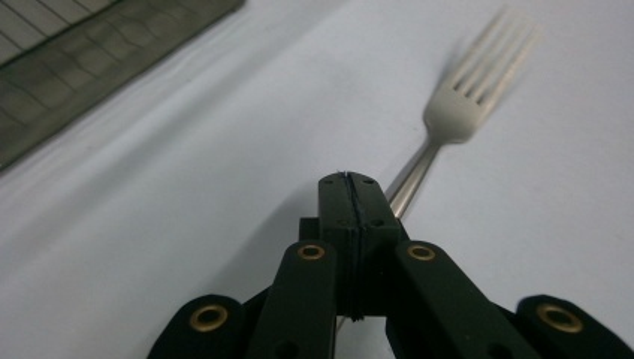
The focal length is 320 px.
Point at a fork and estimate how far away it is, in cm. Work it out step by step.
Location: (465, 97)
Edge pixels: (433, 96), (476, 128)
Apparent size = √((476 - 433)² + (128 - 96)²) = 54 px
True size ≈ 2.3 cm
Distance from the camera = focal length × true size / apparent size = 320 × 2.3 / 54 = 13.6 cm
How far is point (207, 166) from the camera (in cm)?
12.0
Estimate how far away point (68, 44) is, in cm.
10.2
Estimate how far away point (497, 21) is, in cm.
16.9
